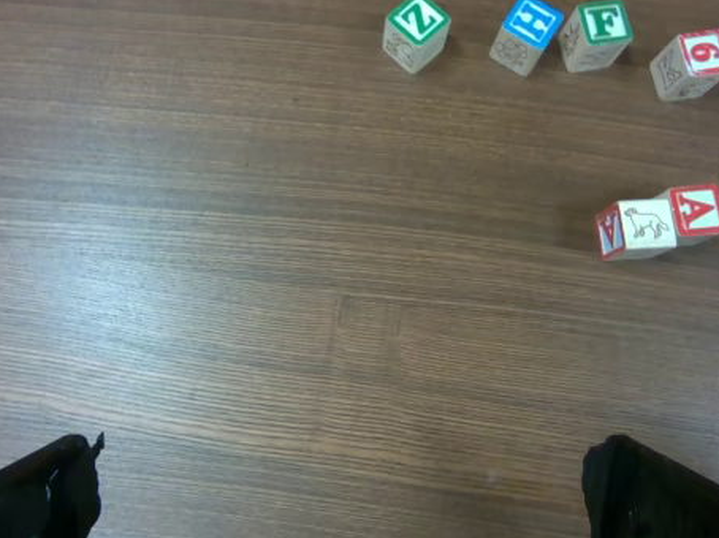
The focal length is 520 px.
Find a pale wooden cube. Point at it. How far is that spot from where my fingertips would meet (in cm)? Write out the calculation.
Where the fingertips would meet: at (347, 463), depth ≈ 9.5 cm
Pale wooden cube: at (637, 234), depth ≈ 28.9 cm
Ahead = object depth − fingertip depth = 28.9 − 9.5 = 19.4 cm
Right of the fingertips ≈ 16.2 cm
Down from the fingertips ≈ -6.0 cm
Straight-line distance = √(ahead² + right² + down²) = √(19.4² + 16.2² + (-6.0)²) = 26.0 cm
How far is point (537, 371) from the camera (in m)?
0.304
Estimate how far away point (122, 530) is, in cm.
28.6
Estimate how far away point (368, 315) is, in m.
0.310
